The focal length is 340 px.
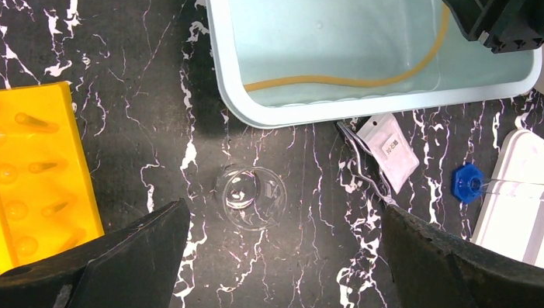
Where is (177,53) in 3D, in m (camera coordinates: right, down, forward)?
(-0.092, -0.099, 0.338)

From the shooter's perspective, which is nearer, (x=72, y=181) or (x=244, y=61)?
(x=72, y=181)

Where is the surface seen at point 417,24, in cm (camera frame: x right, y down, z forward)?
(17.3, -15.3, 39.1)

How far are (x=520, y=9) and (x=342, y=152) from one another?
0.217 metres

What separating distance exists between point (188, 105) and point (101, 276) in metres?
0.275

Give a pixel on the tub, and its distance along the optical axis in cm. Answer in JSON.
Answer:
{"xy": [216, 48], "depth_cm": 20.7}

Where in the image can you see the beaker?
[251, 198]

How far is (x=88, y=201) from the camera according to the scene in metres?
0.304

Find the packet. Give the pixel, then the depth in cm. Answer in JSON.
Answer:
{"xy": [391, 151], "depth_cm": 40.0}

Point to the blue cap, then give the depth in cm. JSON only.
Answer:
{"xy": [467, 181], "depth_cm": 44.5}

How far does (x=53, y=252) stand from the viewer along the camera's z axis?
295 mm

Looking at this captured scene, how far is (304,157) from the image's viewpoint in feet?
1.251

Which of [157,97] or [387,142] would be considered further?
[387,142]

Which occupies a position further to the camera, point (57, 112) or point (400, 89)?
point (400, 89)

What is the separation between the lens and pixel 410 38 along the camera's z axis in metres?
0.405

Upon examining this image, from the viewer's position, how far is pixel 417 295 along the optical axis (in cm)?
10.3

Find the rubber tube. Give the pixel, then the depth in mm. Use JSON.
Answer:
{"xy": [338, 81], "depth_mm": 387}

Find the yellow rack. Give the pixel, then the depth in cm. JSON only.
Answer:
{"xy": [31, 165], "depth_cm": 29.0}

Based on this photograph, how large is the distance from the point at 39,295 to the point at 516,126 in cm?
59.2

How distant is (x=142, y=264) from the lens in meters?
0.104

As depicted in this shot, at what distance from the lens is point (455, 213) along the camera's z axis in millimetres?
452

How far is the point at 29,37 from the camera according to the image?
30.1 cm

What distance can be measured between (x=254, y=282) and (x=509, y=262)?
0.321 metres
